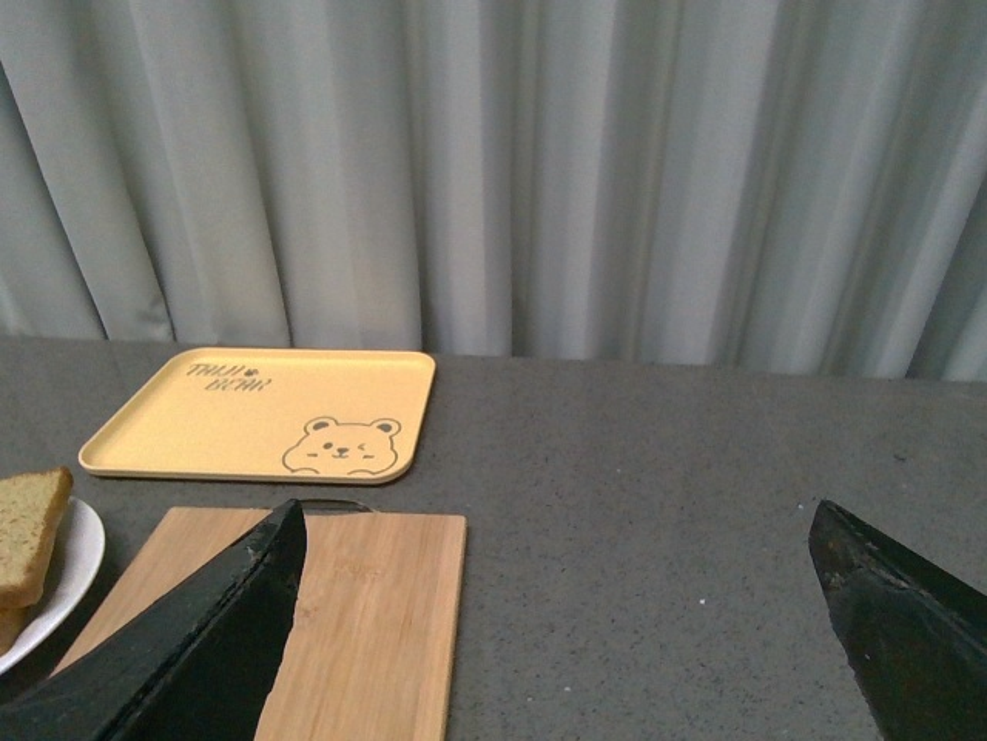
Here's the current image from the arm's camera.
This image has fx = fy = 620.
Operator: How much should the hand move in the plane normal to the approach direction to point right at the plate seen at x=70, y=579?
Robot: left by 11.8 in and down by 10.2 in
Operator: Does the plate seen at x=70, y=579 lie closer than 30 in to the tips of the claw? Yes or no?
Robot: yes
